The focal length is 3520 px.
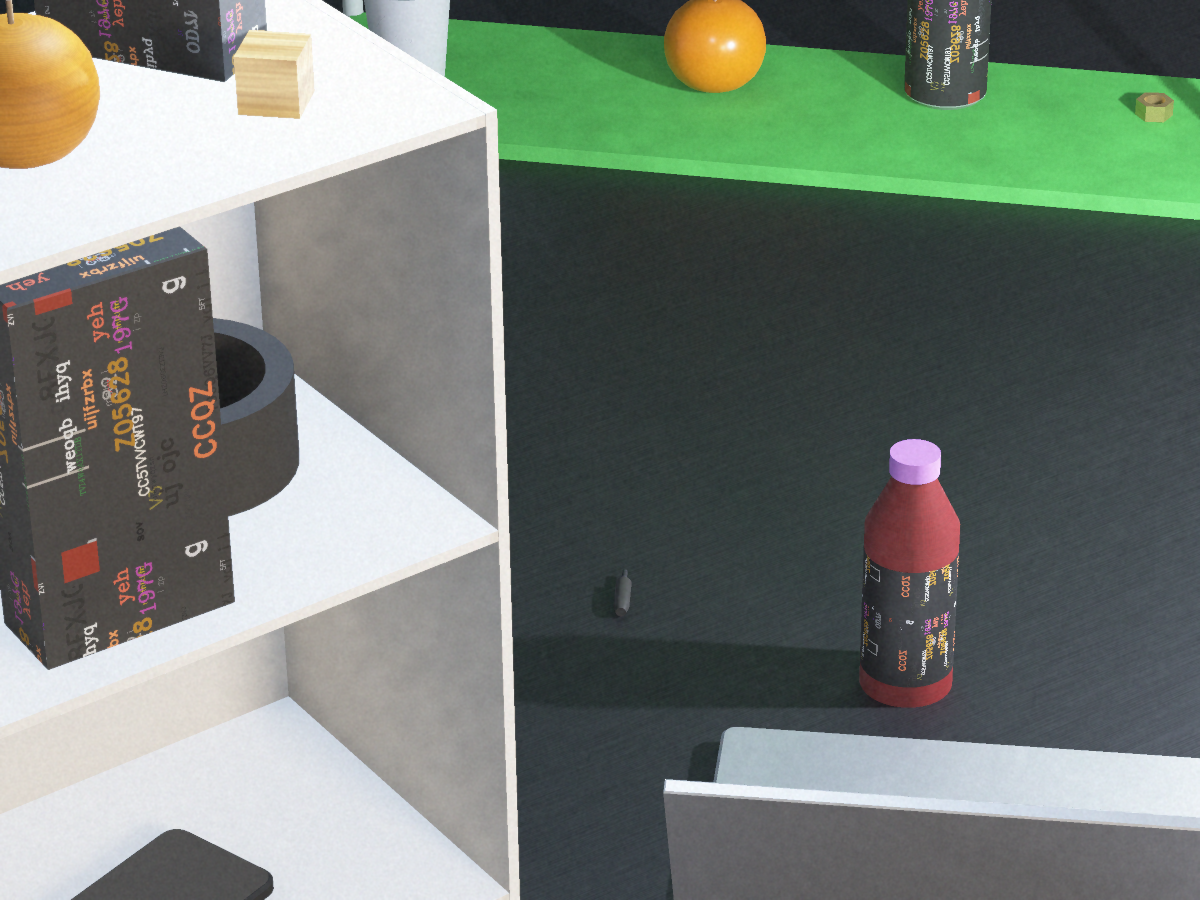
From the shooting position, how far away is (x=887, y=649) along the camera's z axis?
2124 mm

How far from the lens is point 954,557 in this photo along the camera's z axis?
2101 millimetres

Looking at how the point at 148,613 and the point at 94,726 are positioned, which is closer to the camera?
the point at 148,613

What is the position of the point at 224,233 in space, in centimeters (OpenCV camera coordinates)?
(-17.6, -10.1, 164.8)

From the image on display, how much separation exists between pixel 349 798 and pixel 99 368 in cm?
38.1

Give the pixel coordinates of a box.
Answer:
(111, 449)

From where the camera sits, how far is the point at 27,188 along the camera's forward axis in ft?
4.581

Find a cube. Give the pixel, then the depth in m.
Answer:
(274, 74), 1.437 m

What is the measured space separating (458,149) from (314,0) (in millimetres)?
119

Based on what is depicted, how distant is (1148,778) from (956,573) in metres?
0.168

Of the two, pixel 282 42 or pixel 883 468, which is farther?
pixel 883 468

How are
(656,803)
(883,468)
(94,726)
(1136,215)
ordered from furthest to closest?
1. (1136,215)
2. (883,468)
3. (656,803)
4. (94,726)

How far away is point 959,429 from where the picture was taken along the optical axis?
2418 mm

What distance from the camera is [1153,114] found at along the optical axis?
278.2cm

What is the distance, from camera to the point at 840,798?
68.66 inches

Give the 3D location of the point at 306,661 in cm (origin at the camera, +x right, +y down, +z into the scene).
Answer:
(-14.7, 10.6, 176.8)

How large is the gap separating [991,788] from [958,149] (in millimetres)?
821

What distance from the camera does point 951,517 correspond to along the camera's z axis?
209.3 cm

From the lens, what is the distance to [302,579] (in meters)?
1.524
